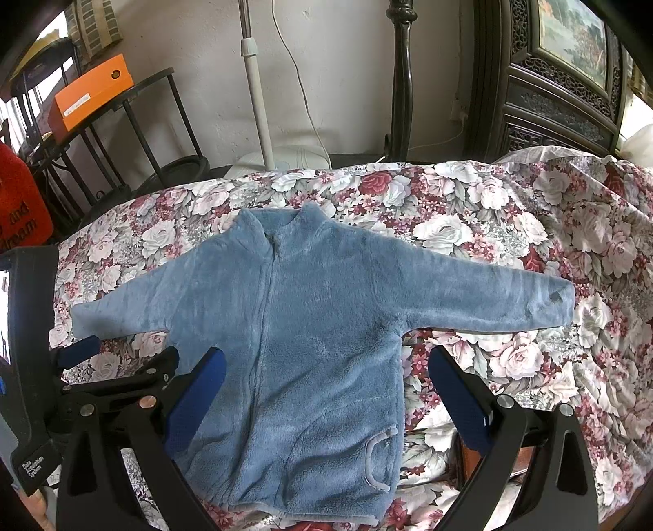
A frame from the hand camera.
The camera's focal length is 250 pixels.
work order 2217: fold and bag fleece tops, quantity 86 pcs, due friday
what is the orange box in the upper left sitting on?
it's sitting on a black chair.
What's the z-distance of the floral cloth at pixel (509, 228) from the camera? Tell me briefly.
Roughly 36.6 cm from the viewpoint.
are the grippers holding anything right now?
no, the jaws are open and not holding anything.
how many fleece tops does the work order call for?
86 pcs
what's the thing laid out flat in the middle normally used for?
it's a jacket, worn to keep warm.
